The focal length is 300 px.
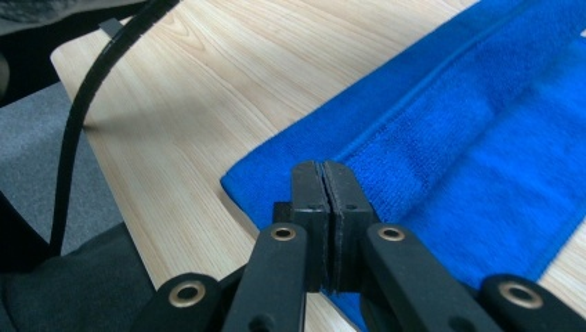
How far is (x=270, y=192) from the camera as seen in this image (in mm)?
186

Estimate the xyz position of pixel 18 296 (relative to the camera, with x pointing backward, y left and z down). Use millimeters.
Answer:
(-236, 216, 103)

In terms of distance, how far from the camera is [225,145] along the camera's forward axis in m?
0.22

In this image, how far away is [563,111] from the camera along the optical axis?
0.659 feet

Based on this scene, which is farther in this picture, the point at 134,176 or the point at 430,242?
the point at 134,176

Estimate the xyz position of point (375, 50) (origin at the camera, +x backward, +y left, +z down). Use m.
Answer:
(-0.268, -0.074, -0.103)

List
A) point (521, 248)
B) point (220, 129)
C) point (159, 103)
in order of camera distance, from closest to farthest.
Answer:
point (521, 248) → point (220, 129) → point (159, 103)

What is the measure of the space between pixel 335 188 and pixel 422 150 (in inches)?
4.45

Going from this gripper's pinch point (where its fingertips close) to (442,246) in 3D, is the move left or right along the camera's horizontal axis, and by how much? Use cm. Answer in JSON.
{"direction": "right", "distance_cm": 6.8}

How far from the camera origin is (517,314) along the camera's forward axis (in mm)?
49

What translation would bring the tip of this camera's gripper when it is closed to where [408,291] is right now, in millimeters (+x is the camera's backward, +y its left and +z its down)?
(60, -11, 15)

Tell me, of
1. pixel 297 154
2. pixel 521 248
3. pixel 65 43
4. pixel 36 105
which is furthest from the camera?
pixel 36 105

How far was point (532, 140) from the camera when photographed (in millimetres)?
189

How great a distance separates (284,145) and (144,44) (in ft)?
0.73

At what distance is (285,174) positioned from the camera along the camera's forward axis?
19.2 cm

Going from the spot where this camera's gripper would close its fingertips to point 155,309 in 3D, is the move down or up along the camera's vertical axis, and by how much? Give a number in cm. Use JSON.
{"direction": "down", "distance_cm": 1.8}

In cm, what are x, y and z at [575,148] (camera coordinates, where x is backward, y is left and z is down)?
(-18.2, -17.3, -1.0)

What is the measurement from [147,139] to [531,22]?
0.30 meters

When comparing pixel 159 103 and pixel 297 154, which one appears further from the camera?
pixel 159 103

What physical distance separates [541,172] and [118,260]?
0.997 ft

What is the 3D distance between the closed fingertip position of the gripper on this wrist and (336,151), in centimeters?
9.0

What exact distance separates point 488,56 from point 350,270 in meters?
0.21

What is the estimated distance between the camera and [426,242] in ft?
0.51

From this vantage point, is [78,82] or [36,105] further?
[36,105]

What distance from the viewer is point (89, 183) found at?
3.407 ft

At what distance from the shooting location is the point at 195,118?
239mm

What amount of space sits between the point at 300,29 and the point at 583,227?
0.877 ft
